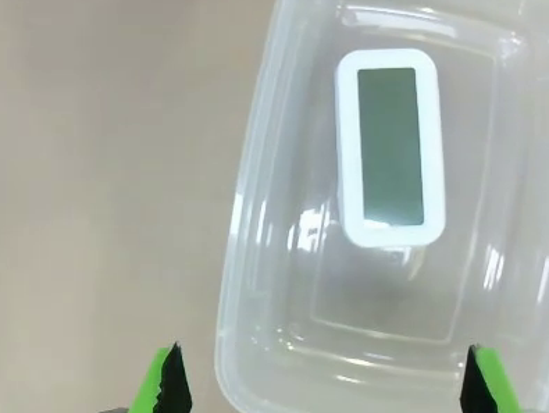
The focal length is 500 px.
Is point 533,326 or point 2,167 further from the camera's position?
point 2,167

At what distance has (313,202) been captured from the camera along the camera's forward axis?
1.284ft

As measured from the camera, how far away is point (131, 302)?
1.343 ft

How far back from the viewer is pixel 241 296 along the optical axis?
30.4cm

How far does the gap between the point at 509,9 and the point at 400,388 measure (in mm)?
317

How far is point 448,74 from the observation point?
0.380m

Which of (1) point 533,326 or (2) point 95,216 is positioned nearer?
(1) point 533,326

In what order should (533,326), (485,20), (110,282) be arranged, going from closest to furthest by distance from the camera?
(533,326), (485,20), (110,282)

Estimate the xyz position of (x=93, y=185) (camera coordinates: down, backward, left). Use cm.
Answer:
(-1.8, -41.6, 15.5)

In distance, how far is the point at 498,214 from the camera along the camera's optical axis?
0.372m

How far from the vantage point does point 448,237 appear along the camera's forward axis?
0.377 meters

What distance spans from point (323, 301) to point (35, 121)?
0.302 metres

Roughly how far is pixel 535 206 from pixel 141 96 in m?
0.334

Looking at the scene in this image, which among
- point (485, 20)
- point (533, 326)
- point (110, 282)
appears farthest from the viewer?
point (110, 282)

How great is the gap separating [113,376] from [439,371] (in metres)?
0.277

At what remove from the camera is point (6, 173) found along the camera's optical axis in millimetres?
430

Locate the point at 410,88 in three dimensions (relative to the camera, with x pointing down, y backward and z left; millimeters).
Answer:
(-78, -319, -89)

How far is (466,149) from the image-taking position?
376 mm

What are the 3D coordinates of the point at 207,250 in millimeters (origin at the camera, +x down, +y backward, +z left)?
(35, -401, 53)

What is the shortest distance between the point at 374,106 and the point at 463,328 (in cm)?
19.1

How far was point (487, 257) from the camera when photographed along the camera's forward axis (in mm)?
373

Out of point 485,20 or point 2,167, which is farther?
point 2,167

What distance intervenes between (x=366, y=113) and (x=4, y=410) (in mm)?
438
